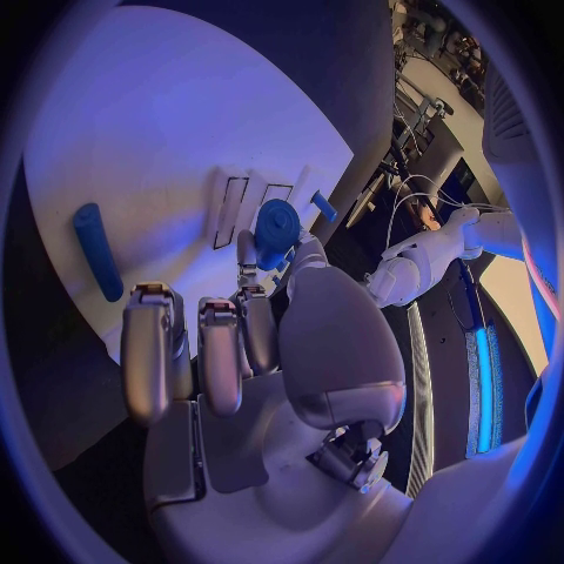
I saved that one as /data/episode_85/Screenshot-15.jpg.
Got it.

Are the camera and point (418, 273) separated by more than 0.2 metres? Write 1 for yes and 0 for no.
1
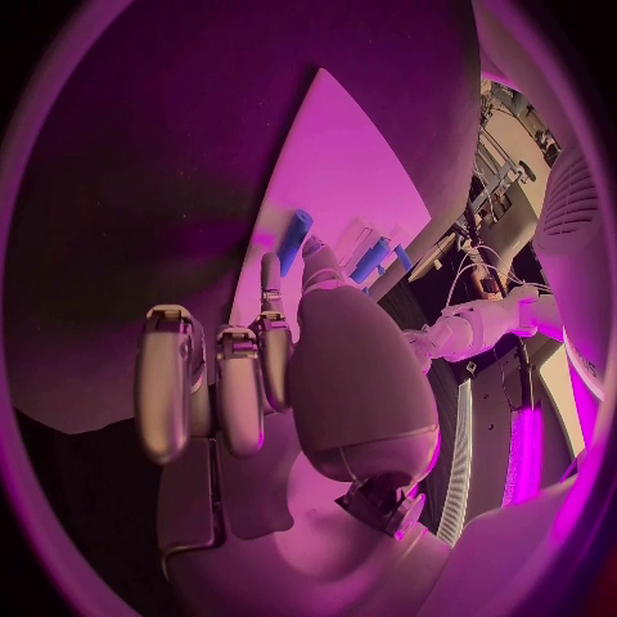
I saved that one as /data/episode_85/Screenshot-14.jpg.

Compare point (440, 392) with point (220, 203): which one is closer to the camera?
Point (220, 203)
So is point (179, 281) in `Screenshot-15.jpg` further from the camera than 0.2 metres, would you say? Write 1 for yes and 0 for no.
0
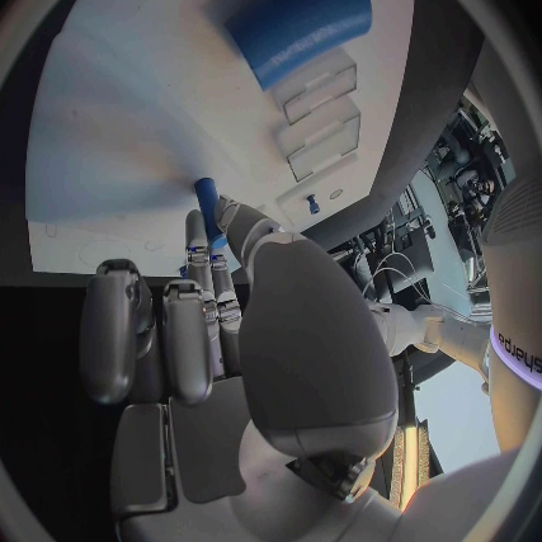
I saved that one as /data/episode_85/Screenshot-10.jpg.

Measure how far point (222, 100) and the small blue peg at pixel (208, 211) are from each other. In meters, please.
0.062 metres
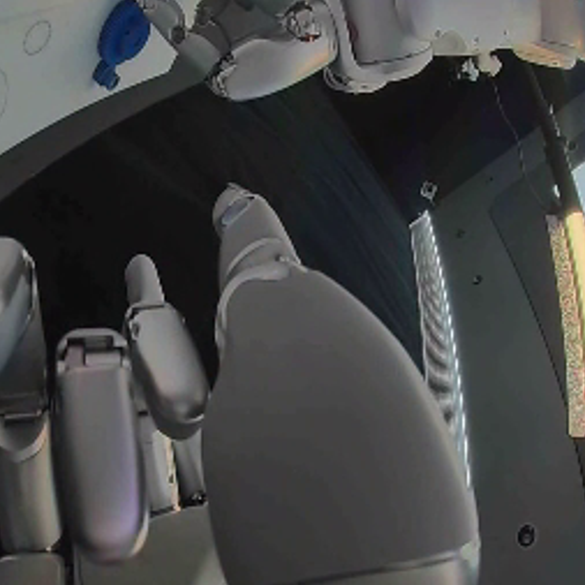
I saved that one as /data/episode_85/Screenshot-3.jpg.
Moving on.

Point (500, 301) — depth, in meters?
2.182 metres
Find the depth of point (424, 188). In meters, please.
3.177 metres
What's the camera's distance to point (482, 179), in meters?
2.899 metres
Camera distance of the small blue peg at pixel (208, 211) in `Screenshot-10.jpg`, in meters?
0.115 metres
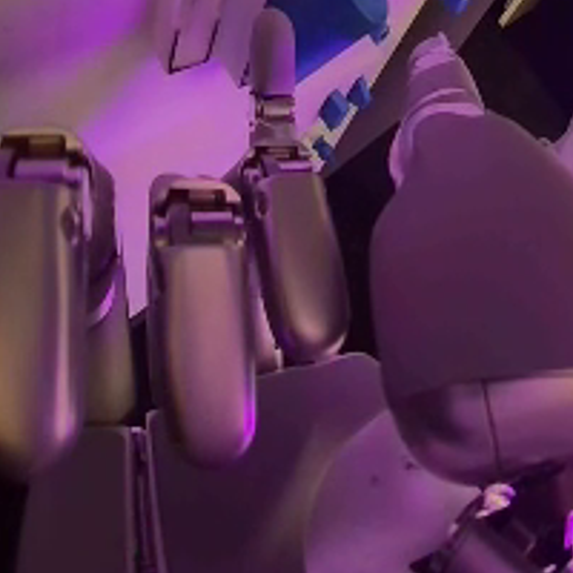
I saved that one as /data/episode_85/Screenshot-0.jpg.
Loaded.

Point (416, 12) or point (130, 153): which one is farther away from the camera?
Point (416, 12)
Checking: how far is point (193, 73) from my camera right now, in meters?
0.156 metres
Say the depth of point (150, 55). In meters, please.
0.130 metres
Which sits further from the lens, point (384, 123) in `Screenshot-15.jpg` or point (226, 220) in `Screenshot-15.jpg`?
Point (384, 123) in `Screenshot-15.jpg`
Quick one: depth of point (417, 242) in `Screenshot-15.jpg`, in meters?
0.272 metres
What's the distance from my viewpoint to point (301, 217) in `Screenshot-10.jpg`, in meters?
0.281 metres
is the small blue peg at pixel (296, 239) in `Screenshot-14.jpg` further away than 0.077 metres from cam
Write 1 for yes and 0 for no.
1
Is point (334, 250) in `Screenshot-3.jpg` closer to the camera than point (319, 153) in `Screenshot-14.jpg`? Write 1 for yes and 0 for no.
0
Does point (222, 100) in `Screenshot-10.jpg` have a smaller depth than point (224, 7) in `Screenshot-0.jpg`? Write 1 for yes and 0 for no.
1
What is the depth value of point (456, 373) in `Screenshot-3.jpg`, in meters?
2.178 metres
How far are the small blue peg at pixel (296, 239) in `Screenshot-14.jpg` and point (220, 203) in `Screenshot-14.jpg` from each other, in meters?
0.057 metres
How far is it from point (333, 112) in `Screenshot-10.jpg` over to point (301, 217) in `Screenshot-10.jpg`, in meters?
0.181 metres
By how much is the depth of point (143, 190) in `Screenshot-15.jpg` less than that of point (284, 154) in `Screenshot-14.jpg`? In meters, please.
0.021 metres
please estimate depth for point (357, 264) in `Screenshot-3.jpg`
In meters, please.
1.888 metres
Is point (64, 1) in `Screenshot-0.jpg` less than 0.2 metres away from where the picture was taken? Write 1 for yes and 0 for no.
1
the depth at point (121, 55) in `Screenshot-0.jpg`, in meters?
0.120 metres
